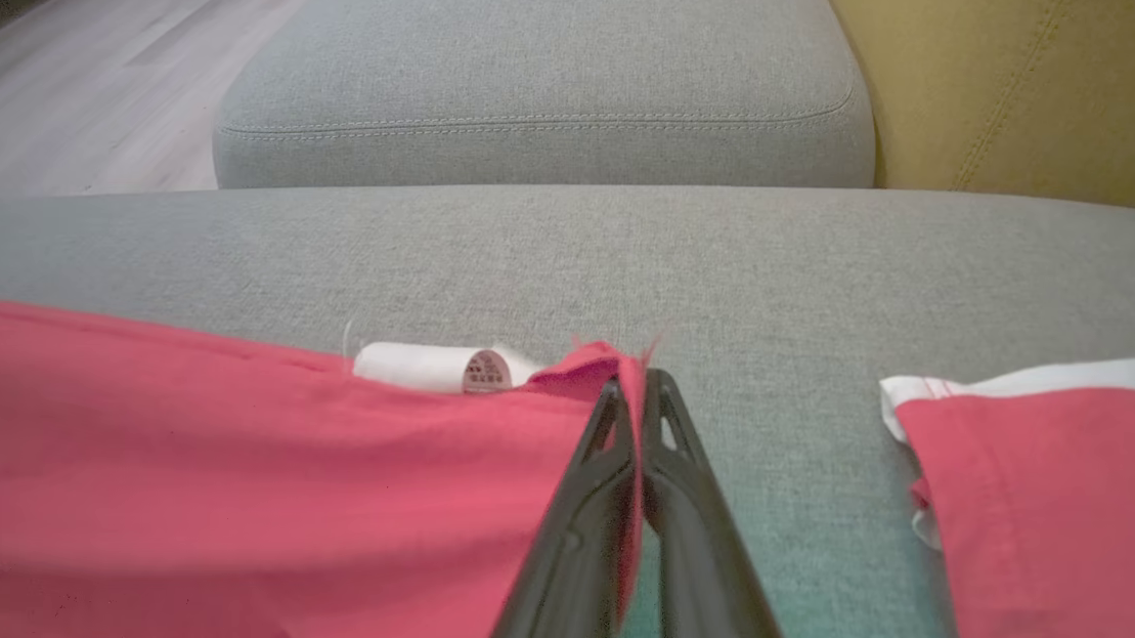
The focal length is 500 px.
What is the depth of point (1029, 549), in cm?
11.1
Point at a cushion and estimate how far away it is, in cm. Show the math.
Pixel: (493, 59)
Edge pixels: (248, 63), (853, 61)
Apparent size = sqrt((853 - 248)**2 + (63 - 61)**2) = 605 px
Real size ~ 49.7 cm
Distance = focal length * real size / apparent size = 500 * 49.7 / 605 = 41.1 cm
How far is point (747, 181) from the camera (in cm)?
37.7
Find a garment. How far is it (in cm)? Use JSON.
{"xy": [261, 515], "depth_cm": 13.5}
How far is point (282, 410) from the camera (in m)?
0.153
